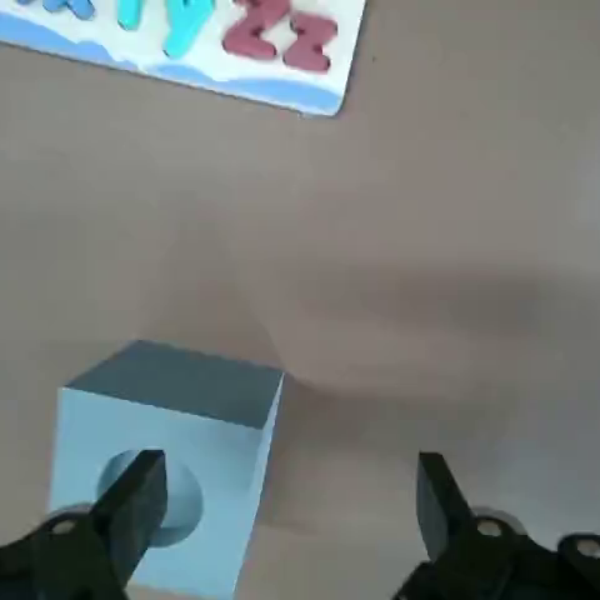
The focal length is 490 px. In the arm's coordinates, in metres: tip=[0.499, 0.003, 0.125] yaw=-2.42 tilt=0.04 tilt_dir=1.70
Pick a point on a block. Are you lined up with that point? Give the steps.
Block: at (224, 488)
Spot straight below the gripper: (314, 359)
Error right in the picture ≈ -0.036 m
Error up in the picture ≈ -0.040 m
Picture right, in the arm's axes = (cos(yaw), sin(yaw)) = (cos(-2.42), sin(-2.42)) = (-0.751, -0.661)
Picture up, in the arm's axes = (-sin(yaw), cos(yaw)) = (0.661, -0.751)
Move = error right × picture right + error up × picture up = -0.036 × (-0.751, -0.661) + (-0.040) × (0.661, -0.751) = (0.001, 0.054) m
Target = tip + move = (0.499, 0.003) + (0.001, 0.054) = (0.500, 0.057) m
Distance to move = √(0.001² + 0.054²) = 0.054 m
Lined up (within 0.02 m)? 0.054 ≥ 0.02, so no
